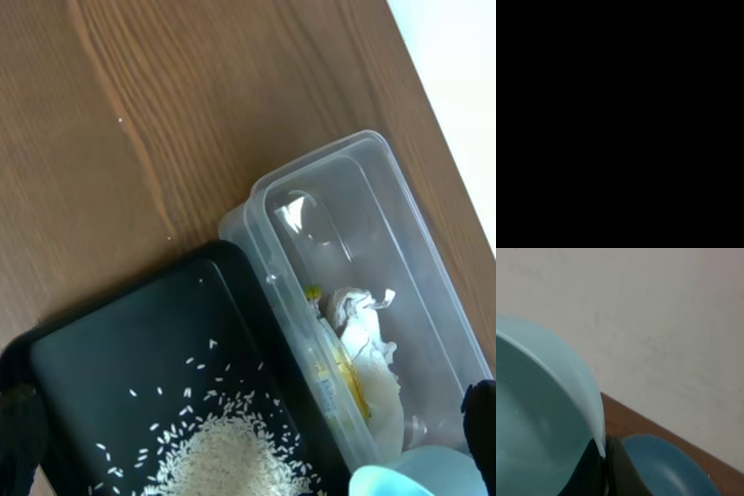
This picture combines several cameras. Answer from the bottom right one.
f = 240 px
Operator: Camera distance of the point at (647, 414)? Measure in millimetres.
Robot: 509 mm
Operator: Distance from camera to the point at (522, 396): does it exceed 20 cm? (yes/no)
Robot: No
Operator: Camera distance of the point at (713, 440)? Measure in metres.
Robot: 0.534 m
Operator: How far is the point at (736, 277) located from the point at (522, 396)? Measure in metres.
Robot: 0.390 m
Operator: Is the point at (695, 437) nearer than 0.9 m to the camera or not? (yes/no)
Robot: Yes
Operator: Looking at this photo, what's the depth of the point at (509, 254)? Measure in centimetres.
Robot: 37.7 cm
